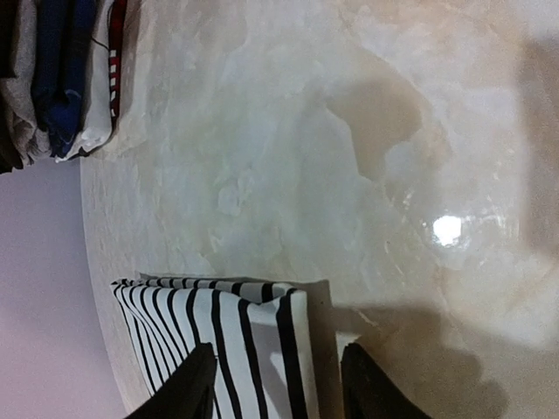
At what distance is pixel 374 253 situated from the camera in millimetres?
88

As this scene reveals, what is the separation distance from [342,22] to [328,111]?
3.3 cm

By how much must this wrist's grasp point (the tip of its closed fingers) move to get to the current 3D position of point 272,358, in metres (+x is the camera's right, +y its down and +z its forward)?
(-0.002, 0.001, 0.002)

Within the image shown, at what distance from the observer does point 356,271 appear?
9.2 centimetres

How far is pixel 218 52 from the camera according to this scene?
0.136 meters

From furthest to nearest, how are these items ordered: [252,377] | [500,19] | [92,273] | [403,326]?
[92,273] → [252,377] → [403,326] → [500,19]

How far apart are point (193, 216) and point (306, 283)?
0.081 m

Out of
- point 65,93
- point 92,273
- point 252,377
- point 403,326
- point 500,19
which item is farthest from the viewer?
point 92,273

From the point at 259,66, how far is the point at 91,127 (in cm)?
21.0

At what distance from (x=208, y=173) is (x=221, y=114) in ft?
0.099

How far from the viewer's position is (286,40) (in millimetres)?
106

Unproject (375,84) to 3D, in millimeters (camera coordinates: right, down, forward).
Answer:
(30, -37, 83)

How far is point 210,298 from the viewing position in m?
0.119

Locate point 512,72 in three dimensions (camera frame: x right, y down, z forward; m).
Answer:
(0.060, -0.034, 0.054)

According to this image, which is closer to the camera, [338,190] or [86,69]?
[338,190]

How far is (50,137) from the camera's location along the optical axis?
10.20 inches

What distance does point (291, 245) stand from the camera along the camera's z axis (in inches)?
4.37

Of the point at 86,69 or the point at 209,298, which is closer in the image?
the point at 209,298

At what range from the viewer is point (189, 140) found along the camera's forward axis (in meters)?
0.159

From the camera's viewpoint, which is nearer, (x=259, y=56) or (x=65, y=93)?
(x=259, y=56)

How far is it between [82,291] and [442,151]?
1.842 feet

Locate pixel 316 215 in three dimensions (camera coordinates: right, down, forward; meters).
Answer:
(0.014, 0.004, 0.102)

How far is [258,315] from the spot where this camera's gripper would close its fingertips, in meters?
0.017

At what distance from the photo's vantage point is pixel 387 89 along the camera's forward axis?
80mm

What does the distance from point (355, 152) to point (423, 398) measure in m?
0.084

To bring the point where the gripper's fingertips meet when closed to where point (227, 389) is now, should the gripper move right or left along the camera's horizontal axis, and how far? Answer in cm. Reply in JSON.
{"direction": "left", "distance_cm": 2.3}

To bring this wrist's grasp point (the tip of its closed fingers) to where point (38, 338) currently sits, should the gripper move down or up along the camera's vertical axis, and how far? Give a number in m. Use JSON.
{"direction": "down", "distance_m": 0.180}
